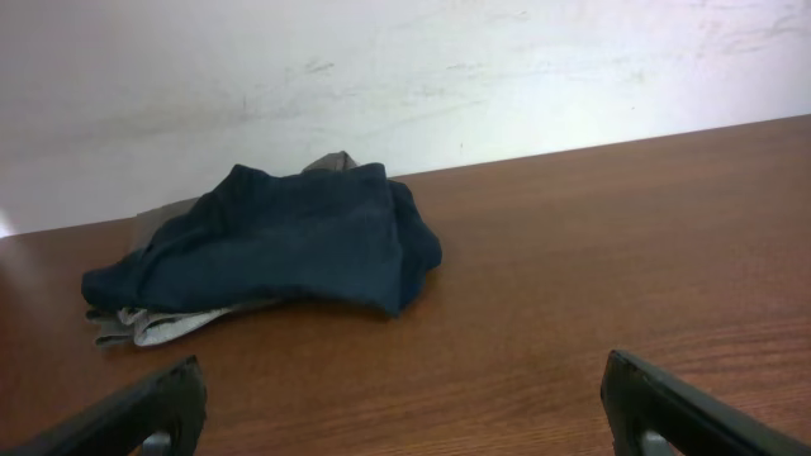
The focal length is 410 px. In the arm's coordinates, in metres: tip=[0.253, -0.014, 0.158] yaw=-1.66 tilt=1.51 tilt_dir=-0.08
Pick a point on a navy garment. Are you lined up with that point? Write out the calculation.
Navy garment: pixel (292, 241)
Where the gripper would land if lowered vertically: below the image
Gap right in the image ≈ -0.127 m
Gap up in the image ≈ 0.272 m
Image right, in the arm's axes = (cos(yaw), sin(yaw)) = (cos(-1.66), sin(-1.66)) = (-0.089, -0.996)
Image up, in the arm's axes = (-sin(yaw), cos(yaw)) = (0.996, -0.089)
Move = gap right × image right + gap up × image up = -0.127 × (-0.089, -0.996) + 0.272 × (0.996, -0.089) = (0.282, 0.102) m
Target = tip + move = (0.253, -0.014) + (0.282, 0.102) = (0.535, 0.088) m
Distance to move = √(0.282² + 0.102²) = 0.300 m
Lined up (within 0.02 m)? 0.300 ≥ 0.02, so no
